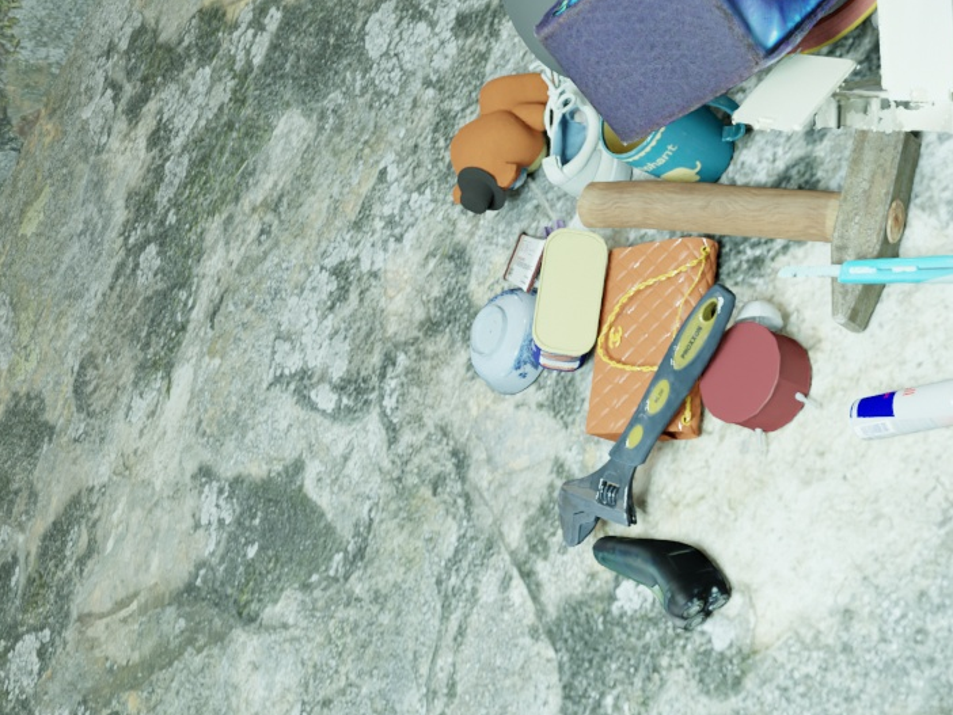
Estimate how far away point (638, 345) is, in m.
1.060
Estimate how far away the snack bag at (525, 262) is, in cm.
124.4
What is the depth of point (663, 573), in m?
0.996
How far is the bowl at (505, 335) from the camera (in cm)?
125.6
